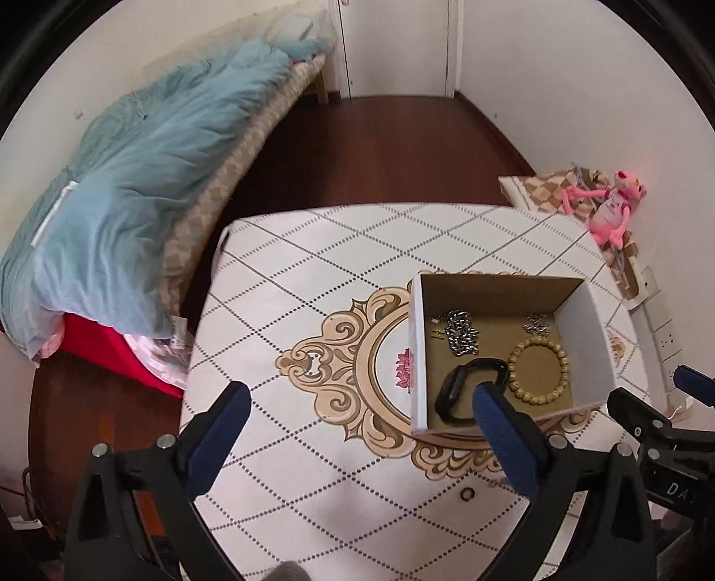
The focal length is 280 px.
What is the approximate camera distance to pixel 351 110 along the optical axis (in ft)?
5.265

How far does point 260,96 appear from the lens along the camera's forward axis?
589 mm

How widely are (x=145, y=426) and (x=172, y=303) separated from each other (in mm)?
644

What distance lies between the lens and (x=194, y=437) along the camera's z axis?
0.068 meters

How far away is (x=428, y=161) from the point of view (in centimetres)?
118.3

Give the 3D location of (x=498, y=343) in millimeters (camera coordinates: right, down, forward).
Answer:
(140, 40, 250)

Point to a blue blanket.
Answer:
(125, 178)

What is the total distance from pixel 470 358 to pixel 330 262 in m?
0.188

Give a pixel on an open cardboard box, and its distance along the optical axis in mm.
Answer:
(417, 356), 181 mm

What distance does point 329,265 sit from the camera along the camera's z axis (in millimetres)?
316

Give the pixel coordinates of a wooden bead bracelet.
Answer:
(538,368)

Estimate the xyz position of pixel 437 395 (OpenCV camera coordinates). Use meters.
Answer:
(0.070, 0.083, 0.231)

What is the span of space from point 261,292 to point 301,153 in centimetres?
129.8

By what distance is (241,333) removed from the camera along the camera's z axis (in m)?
0.279

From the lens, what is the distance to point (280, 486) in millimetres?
199

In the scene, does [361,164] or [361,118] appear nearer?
[361,164]

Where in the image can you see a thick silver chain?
(462, 333)

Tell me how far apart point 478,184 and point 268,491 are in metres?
1.296

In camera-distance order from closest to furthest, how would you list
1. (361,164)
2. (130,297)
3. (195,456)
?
(195,456) < (130,297) < (361,164)

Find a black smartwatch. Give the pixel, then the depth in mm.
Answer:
[465, 388], 230 mm

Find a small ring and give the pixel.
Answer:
(468, 494)

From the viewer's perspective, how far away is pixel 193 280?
46.5cm

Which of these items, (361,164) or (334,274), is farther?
(361,164)
